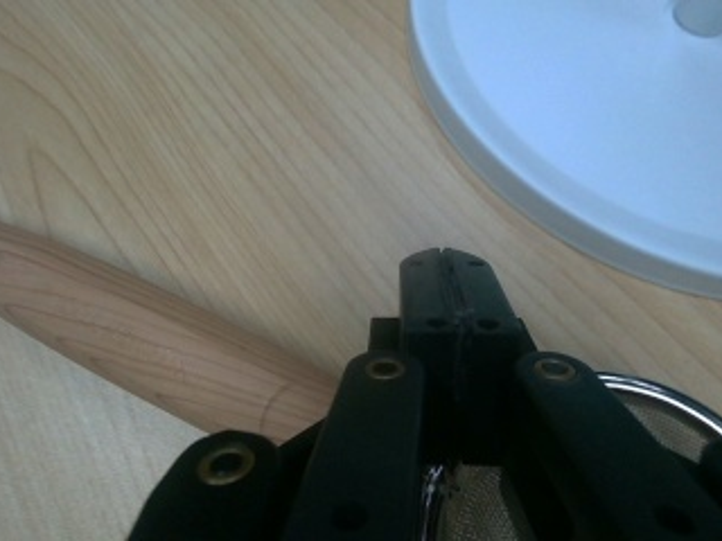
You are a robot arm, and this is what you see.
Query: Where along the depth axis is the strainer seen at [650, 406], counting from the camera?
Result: 0.100 m.
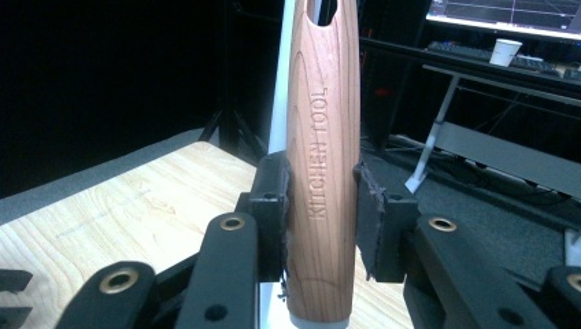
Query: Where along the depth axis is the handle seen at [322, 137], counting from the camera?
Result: 0.093 m.
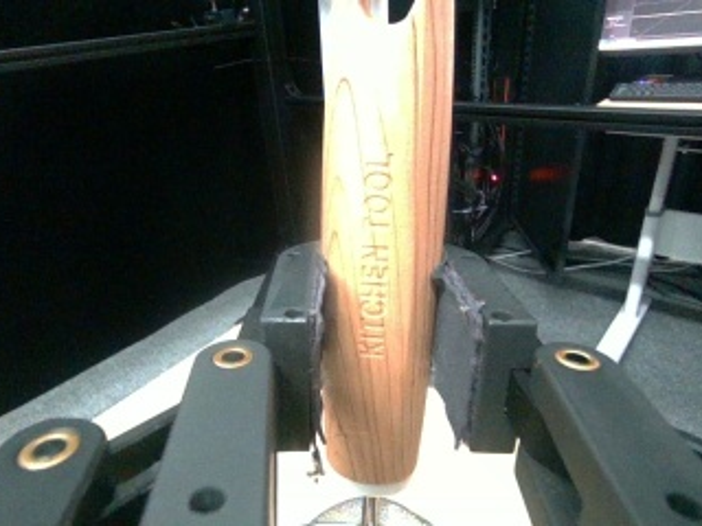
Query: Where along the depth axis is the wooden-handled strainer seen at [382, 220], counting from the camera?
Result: 0.092 m.
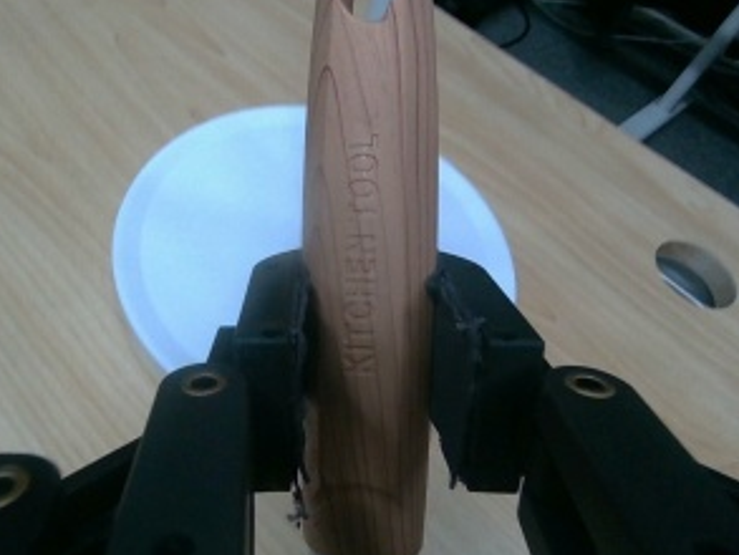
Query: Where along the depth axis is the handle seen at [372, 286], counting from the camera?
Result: 0.092 m.
